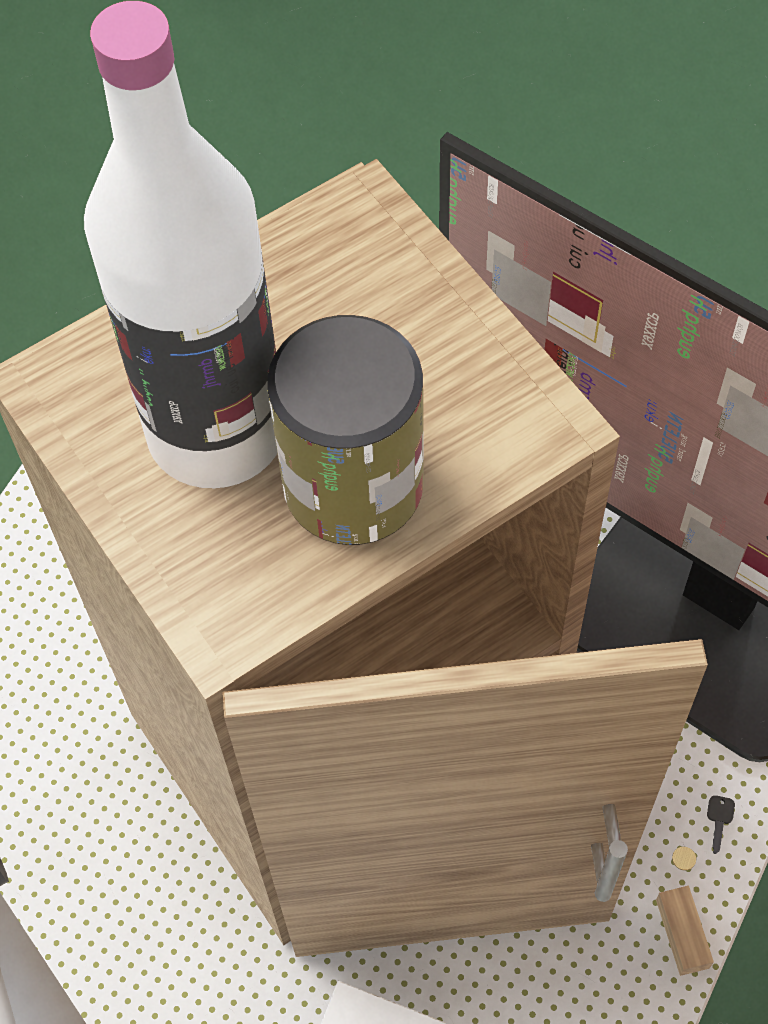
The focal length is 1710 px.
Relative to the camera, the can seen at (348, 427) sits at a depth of 31 inches.
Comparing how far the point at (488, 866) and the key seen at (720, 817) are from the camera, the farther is the key seen at (720, 817).
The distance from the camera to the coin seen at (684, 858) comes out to 53 inches.
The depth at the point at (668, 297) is 43 inches.
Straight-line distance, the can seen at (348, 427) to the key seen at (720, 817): 27 inches.
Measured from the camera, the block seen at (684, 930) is 51 inches away.
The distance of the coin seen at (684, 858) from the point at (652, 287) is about 19 inches.
